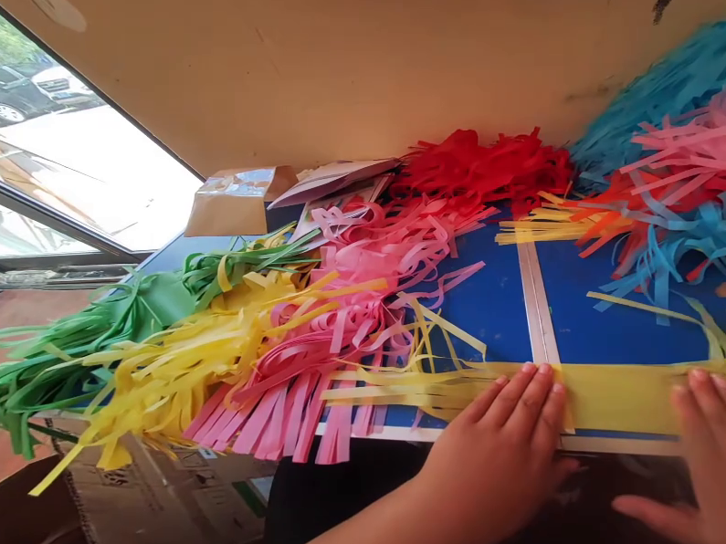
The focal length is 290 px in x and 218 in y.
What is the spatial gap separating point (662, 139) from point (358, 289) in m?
0.397

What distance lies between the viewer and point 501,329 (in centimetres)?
25.8

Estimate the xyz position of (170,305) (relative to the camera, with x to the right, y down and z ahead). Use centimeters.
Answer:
(-22.8, 5.5, 45.7)

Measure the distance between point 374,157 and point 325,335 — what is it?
0.501 meters

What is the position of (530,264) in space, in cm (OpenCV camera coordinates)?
(19.2, -1.1, 29.8)

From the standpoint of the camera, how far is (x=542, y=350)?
226mm

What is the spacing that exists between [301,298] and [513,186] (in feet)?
1.146

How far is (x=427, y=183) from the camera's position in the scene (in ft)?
1.469

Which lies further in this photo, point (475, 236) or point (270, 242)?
point (270, 242)

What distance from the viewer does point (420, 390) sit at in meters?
0.234

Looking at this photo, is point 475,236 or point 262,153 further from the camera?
point 262,153

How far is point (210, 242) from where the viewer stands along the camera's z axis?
1.892 ft

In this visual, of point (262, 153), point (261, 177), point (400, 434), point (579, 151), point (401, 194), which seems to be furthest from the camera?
point (262, 153)

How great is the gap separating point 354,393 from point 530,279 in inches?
8.97

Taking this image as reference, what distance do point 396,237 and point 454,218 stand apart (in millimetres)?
93

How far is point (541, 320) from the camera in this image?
24.6 cm

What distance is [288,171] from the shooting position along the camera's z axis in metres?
0.597

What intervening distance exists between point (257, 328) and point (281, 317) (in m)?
0.024

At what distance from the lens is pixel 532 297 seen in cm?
26.8

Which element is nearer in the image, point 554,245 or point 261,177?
point 554,245

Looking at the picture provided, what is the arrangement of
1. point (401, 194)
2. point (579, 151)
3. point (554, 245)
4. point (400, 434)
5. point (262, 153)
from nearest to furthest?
1. point (400, 434)
2. point (554, 245)
3. point (579, 151)
4. point (401, 194)
5. point (262, 153)

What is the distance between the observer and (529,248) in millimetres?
314

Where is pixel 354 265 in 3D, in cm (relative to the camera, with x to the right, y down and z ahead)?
(-0.7, -1.0, 35.9)
